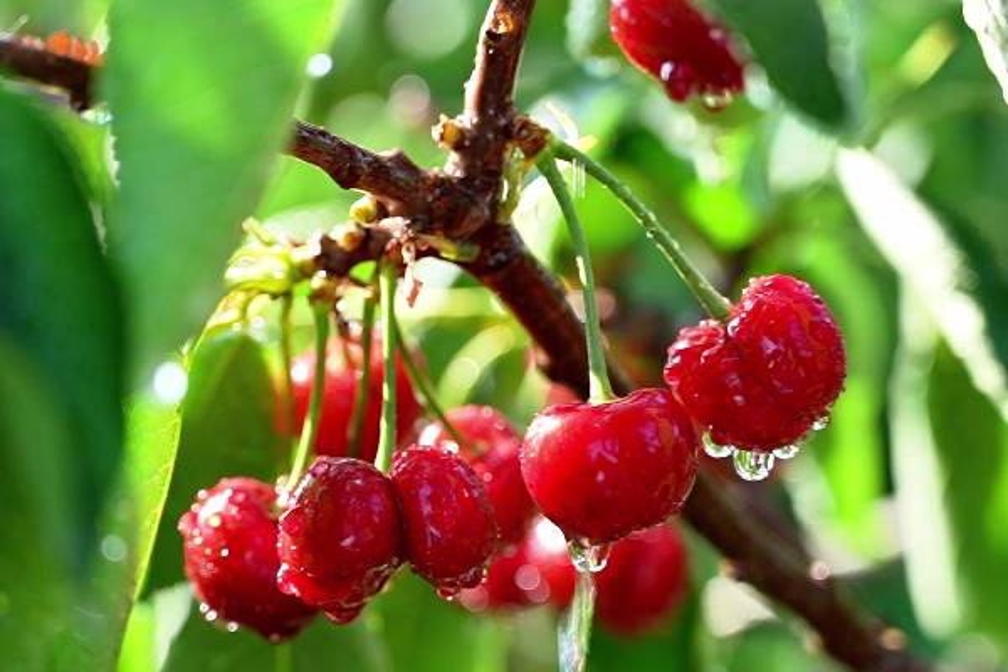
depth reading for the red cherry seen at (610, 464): 214 mm
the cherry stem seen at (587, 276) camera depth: 227 mm
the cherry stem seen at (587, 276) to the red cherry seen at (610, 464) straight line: 27 mm
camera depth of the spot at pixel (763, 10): 250 mm
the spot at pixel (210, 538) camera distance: 244 mm
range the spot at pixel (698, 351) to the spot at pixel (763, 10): 56 mm
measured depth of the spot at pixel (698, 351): 228 mm
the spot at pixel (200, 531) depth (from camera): 246 mm
